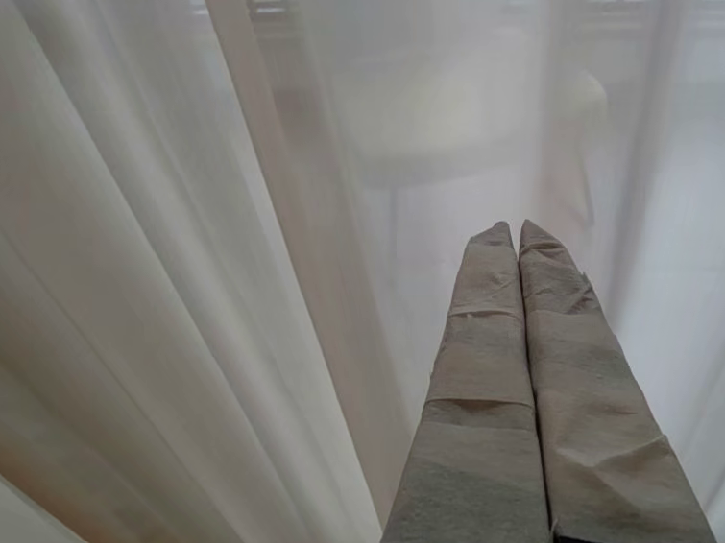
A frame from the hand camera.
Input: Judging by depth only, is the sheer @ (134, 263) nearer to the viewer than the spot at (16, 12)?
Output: no
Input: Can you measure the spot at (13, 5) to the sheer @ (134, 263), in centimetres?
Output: 19.5 cm
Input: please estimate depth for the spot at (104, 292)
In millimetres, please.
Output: 522 mm
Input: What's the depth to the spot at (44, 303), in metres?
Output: 0.508 m
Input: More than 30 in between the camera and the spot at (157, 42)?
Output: no
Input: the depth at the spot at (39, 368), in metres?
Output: 0.547 m
